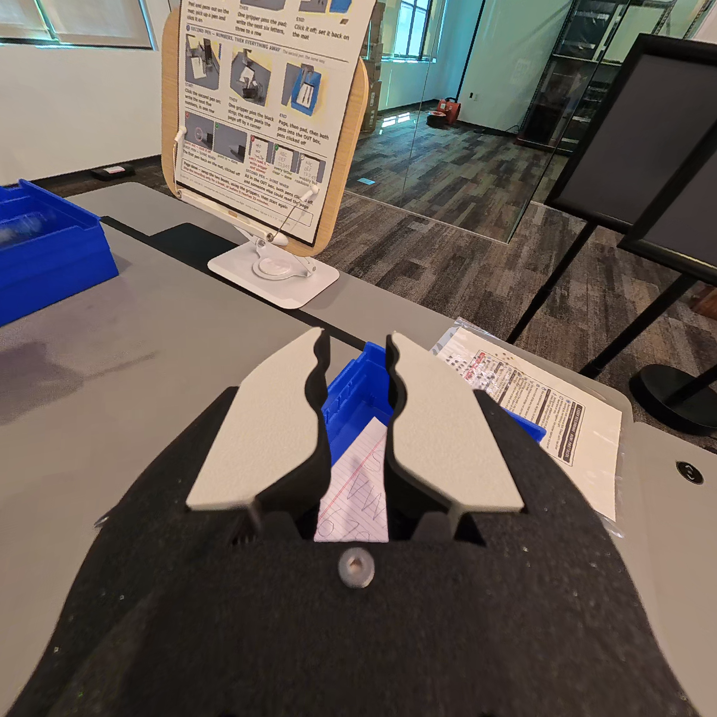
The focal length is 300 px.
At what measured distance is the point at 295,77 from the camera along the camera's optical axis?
0.357m

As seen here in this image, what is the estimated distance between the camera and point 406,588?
0.152ft

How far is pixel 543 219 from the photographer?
9.800 ft

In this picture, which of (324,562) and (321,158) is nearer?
(324,562)

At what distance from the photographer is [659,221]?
0.502 metres

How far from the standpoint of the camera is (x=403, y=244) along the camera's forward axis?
2298 mm

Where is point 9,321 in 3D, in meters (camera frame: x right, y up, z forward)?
(-0.506, 0.054, 0.437)

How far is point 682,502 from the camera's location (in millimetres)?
410

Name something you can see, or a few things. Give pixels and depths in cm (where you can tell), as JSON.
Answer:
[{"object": "wooden stand", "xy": [347, 149], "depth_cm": 35.8}, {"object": "blue bin", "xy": [349, 391], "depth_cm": 35.9}, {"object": "bagged printed sheet", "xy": [543, 419]}, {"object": "lined sheet", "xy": [357, 493], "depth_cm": 33.8}]

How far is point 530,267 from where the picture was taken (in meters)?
2.278

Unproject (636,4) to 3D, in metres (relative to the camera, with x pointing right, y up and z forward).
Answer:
(3.723, 4.732, 4.023)

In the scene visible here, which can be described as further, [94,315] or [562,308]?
[562,308]

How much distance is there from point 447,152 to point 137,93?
3.765 metres

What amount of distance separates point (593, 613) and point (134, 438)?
429 millimetres

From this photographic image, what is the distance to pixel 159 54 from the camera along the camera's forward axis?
8.177ft

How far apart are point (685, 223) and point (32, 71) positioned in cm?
346.3

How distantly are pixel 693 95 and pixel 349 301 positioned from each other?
73.6 centimetres

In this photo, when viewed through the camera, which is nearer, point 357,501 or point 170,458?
point 170,458
